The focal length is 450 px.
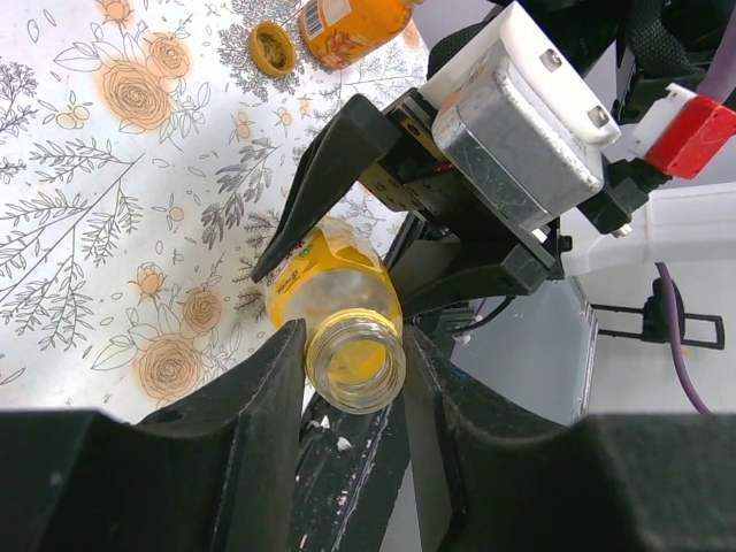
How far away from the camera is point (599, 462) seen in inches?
1.33

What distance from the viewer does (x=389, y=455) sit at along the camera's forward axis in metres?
0.41

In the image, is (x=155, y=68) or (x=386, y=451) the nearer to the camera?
(x=155, y=68)

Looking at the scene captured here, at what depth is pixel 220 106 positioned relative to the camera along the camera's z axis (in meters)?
0.33

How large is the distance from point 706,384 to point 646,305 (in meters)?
0.43

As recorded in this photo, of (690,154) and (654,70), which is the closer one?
(690,154)

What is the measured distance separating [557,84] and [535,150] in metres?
0.02

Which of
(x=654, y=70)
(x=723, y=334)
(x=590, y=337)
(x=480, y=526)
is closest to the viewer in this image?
(x=480, y=526)

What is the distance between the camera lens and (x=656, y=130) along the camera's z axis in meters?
0.11

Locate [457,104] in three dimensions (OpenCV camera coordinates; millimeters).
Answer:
(25, -44, 113)

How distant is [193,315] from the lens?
292 mm

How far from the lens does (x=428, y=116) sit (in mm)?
164

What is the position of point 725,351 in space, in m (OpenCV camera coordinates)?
(1.697, 0.330, 2.065)

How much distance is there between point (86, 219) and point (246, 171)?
11.9 cm

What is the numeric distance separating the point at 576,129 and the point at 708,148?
0.04 meters

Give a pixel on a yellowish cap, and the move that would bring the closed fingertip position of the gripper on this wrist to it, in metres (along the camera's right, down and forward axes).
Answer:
[273, 48], offset (-0.069, -0.208, 0.219)

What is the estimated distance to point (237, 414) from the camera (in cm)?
7.6

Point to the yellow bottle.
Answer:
(345, 301)

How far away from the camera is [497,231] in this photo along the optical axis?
7.20 inches
